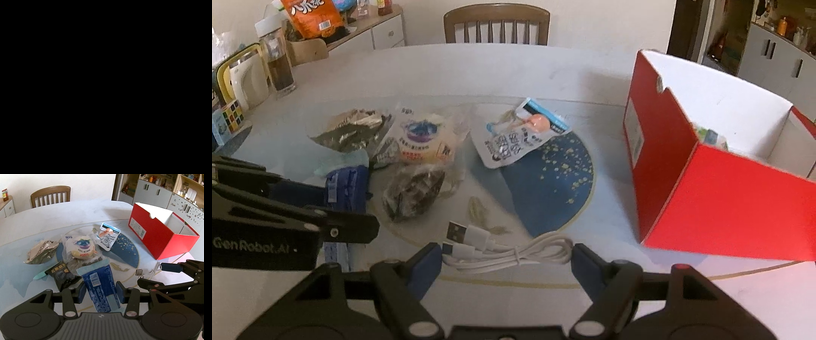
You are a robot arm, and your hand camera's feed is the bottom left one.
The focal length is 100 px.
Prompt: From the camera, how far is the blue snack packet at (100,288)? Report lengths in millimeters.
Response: About 140 millimeters from the camera.

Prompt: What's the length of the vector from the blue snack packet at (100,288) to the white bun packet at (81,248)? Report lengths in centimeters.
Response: Approximately 12.8 centimeters.

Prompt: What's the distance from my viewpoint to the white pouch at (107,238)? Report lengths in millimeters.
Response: It's about 322 millimeters away.

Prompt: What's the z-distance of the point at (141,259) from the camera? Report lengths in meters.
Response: Approximately 0.303 meters.

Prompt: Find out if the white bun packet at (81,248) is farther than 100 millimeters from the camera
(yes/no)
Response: yes

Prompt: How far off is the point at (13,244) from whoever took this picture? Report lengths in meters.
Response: It's 0.269 meters away.

